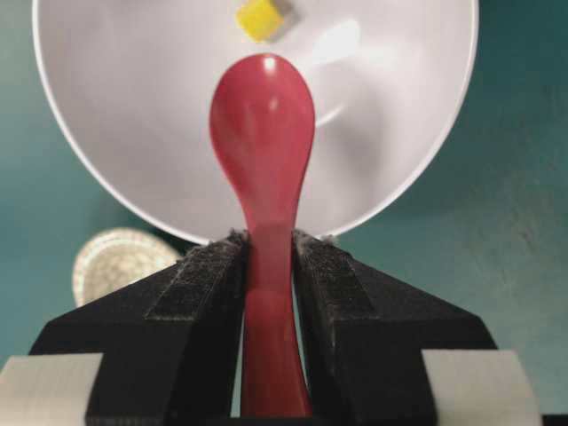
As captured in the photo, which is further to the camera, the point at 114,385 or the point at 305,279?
the point at 305,279

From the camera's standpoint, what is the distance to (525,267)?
27.3 centimetres

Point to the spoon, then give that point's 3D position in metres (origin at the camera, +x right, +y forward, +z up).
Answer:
(264, 124), at (-0.005, 0.177, 0.030)

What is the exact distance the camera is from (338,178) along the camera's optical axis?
21.5cm

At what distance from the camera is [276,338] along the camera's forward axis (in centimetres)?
12.6

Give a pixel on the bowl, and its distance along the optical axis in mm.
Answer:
[133, 106], 227 mm

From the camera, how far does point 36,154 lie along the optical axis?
0.29m

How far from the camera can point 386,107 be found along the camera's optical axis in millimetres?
217

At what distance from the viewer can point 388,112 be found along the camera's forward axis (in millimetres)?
216

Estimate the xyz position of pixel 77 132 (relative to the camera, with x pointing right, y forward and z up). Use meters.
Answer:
(-0.073, 0.208, 0.032)

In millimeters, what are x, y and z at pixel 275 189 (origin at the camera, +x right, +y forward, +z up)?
(-1, 160, 9)

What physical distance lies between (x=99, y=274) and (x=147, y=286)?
185 mm

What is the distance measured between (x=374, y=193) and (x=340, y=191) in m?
0.01

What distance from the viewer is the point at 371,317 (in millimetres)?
85

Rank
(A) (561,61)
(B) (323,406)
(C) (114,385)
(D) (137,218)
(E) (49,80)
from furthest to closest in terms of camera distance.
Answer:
(D) (137,218)
(A) (561,61)
(E) (49,80)
(B) (323,406)
(C) (114,385)

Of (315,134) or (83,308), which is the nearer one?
(83,308)

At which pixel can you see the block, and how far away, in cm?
(258, 19), 22.3 cm

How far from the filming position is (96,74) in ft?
0.71

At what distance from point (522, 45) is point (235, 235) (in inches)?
6.54

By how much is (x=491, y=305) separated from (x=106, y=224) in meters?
0.20
